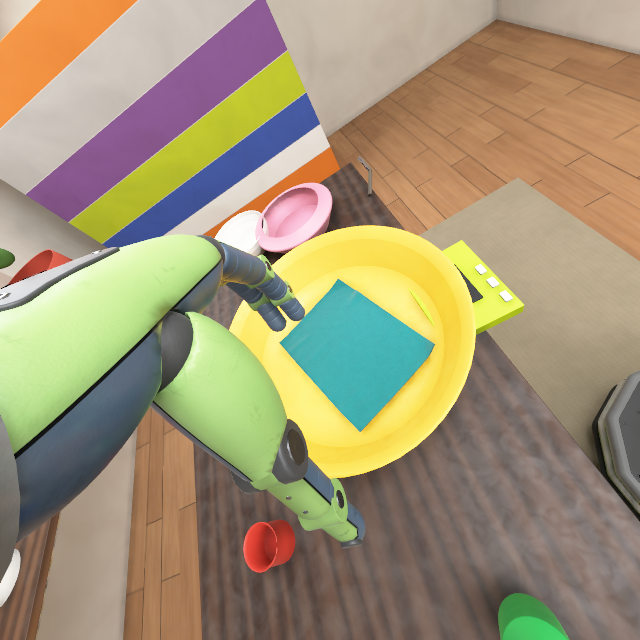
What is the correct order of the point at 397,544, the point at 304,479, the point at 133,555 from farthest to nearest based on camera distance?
1. the point at 133,555
2. the point at 397,544
3. the point at 304,479

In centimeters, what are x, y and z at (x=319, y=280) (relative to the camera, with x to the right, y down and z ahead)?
(-0.2, -13.4, 100.5)

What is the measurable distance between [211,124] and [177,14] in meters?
0.509

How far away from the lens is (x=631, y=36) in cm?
178.0

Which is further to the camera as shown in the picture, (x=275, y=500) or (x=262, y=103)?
(x=262, y=103)

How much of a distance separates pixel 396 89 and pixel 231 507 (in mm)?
3423

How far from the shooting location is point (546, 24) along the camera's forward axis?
220.6 centimetres

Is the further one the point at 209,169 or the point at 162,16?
the point at 209,169

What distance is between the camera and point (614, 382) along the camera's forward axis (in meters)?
1.160

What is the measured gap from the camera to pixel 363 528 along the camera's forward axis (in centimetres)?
14.1

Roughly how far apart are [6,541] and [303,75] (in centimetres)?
319.2

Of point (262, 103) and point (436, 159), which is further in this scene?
point (436, 159)

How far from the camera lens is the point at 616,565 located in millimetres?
493

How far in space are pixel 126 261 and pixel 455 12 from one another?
3662 mm

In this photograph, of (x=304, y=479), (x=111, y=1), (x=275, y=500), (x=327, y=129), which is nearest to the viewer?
(x=304, y=479)

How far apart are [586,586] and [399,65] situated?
344.1 centimetres

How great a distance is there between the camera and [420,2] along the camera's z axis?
2.341 metres

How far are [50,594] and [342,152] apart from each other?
340.9 centimetres

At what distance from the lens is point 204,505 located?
0.867 m

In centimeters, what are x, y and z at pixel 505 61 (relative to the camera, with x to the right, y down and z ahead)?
(142.5, -198.6, 228.2)

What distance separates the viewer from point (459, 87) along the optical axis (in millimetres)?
2379

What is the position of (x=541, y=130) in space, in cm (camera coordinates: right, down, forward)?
(138.0, -118.1, 185.1)

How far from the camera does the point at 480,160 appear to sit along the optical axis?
1952 mm
